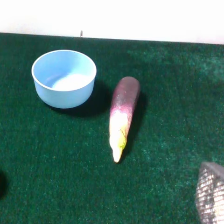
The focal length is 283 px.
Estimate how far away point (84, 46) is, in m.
0.65
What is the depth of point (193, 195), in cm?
41.3
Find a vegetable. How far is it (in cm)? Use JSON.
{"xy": [122, 114], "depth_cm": 46.9}
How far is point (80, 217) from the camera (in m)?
0.39
